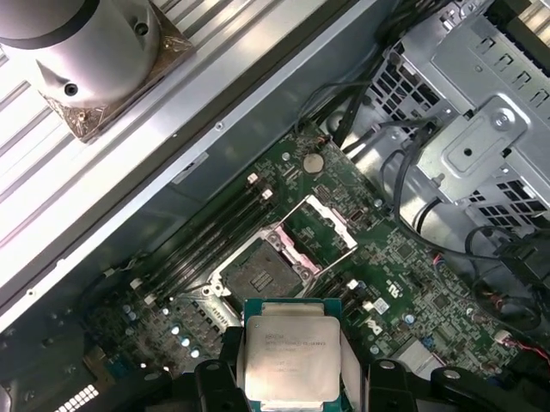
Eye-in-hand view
the spot at (x=522, y=190) distance to camera (cm): 26.3
the spot at (x=296, y=303) camera depth (cm): 16.3
depth to the spot at (x=20, y=276) (cm): 18.4
the spot at (x=84, y=20) or the spot at (x=303, y=57) farther away: spot at (x=84, y=20)
